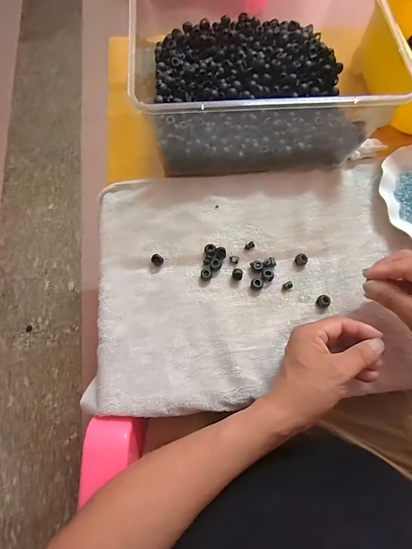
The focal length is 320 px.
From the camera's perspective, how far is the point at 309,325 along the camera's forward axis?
1.103 feet

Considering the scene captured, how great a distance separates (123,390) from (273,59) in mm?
502

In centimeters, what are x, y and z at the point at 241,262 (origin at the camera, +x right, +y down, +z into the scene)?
(4.5, -1.6, 41.7)

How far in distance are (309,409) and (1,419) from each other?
0.82 metres

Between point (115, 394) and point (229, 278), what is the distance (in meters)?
0.19

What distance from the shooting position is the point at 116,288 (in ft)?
1.31

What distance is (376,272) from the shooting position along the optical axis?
34.1cm

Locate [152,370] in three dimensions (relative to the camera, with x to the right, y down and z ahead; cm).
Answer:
(-6.1, 10.9, 36.9)

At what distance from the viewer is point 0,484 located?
741mm

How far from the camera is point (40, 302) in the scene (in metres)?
0.92

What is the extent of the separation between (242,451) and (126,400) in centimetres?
13.9

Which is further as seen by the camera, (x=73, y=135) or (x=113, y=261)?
(x=73, y=135)

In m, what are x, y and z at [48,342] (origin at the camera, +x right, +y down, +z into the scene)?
(-0.425, 0.184, 0.879)

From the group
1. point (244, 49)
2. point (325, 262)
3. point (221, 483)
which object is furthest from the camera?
point (244, 49)

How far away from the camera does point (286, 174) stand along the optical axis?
0.46 m

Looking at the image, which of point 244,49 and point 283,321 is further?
point 244,49

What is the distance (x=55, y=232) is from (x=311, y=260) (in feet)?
2.79

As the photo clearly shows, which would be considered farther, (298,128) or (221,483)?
(298,128)

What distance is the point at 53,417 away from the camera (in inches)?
31.94

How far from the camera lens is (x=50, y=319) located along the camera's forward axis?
2.964 ft

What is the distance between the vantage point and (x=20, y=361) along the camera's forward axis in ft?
2.82

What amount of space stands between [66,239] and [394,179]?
2.884 ft

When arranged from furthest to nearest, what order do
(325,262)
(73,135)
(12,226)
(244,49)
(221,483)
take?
(73,135) → (12,226) → (244,49) → (325,262) → (221,483)
